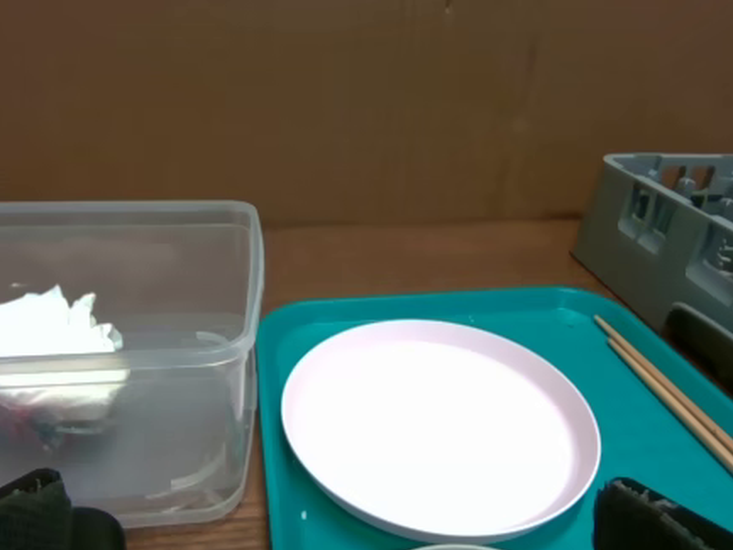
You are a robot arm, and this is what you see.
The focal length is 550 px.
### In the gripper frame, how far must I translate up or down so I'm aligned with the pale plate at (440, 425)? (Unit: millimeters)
Move 145 millimeters down.

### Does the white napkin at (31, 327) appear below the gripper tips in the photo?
No.

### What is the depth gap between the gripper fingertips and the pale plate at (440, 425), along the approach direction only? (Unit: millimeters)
Roughly 203 millimeters.

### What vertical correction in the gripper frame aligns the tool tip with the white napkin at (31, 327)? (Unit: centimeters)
It's 8.3 centimeters down in the gripper's frame.

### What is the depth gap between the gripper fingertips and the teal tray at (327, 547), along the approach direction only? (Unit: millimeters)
Roughly 119 millimeters.

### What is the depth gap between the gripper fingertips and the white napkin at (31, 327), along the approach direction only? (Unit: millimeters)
Roughly 216 millimeters.

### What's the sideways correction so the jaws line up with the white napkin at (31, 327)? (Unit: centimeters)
About 18.2 centimeters left.

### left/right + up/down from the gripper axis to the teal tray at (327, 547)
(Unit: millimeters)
It's 4 millimeters left and 154 millimeters down in the gripper's frame.

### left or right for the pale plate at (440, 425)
For the pale plate at (440, 425), it's right.

